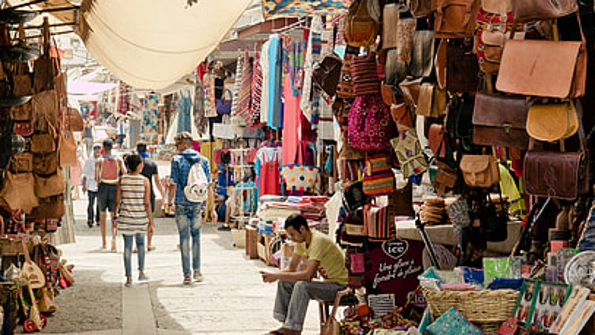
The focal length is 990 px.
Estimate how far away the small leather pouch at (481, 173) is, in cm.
612.5
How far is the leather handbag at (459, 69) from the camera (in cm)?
605.9
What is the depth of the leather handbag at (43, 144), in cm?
1028.9
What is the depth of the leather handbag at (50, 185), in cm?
1034.4
